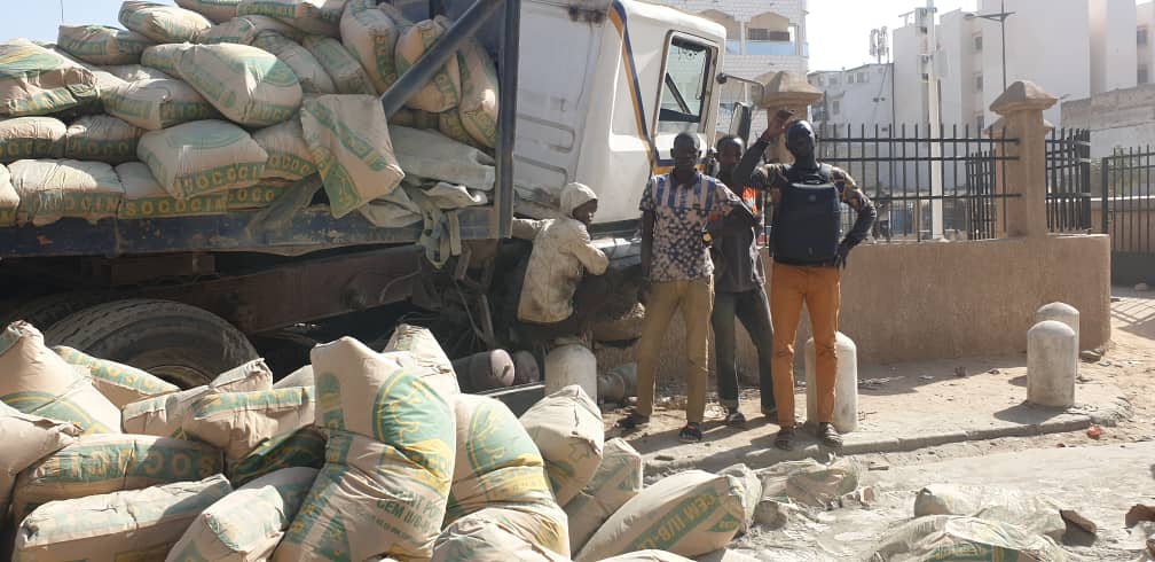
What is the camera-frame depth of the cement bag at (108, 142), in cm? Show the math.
Edge pixels: (66, 134), (137, 144)
Real span across the line of sight ≈ 26.7 cm
Span in pixels = √((137 - 66)² + (144 - 134)²) = 72 px
Focal length ≈ 960 px
Distance from the camera = focal length · real span / span in pixels = 960 · 26.7 / 72 = 356.0 cm
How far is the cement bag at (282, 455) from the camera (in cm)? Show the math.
Edge pixels: (228, 473), (325, 450)
Real span across the line of sight ≈ 27.8 cm
Span in pixels = √((325 - 228)² + (473 - 450)²) = 100 px
Distance from the camera = focal length · real span / span in pixels = 960 · 27.8 / 100 = 266.9 cm
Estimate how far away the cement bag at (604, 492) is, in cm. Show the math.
Edge pixels: (636, 450), (572, 552)
Real span across the line of sight ≈ 40.4 cm
Span in pixels = √((636 - 572)² + (552 - 450)²) = 120 px
Distance from the camera = focal length · real span / span in pixels = 960 · 40.4 / 120 = 323.2 cm
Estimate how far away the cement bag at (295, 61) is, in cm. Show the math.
Edge pixels: (263, 31), (330, 93)
Real span across the line of sight ≈ 38.3 cm
Span in pixels = √((330 - 263)² + (93 - 31)²) = 91 px
Distance from the camera = focal length · real span / span in pixels = 960 · 38.3 / 91 = 404.0 cm
